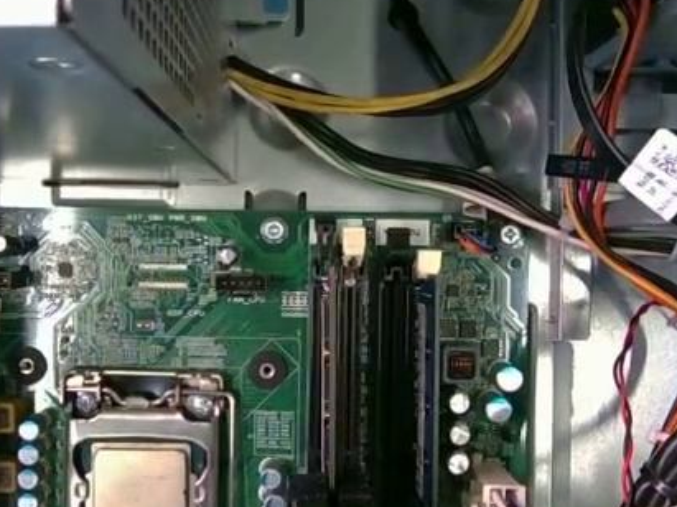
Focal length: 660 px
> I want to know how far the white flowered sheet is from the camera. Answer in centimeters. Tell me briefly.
I don't see any white flowered sheet in this image.
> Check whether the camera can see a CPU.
Yes.
